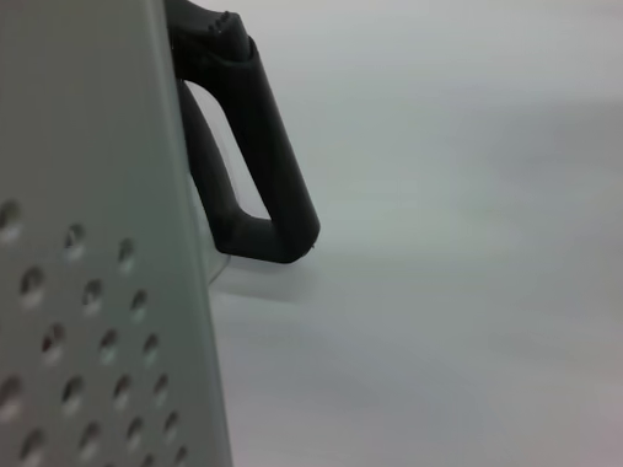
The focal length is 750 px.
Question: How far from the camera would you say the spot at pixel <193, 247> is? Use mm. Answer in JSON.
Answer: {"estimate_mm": 146}

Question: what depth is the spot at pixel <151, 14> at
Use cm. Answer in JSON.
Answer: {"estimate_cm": 12.2}

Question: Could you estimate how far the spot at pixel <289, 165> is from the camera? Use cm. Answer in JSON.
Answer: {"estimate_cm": 26.4}

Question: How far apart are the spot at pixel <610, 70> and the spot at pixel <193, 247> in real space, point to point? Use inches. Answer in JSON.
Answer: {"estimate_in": 14.1}

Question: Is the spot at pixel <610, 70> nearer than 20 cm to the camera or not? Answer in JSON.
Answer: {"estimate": false}

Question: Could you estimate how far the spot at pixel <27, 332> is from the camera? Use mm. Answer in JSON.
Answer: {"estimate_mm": 99}

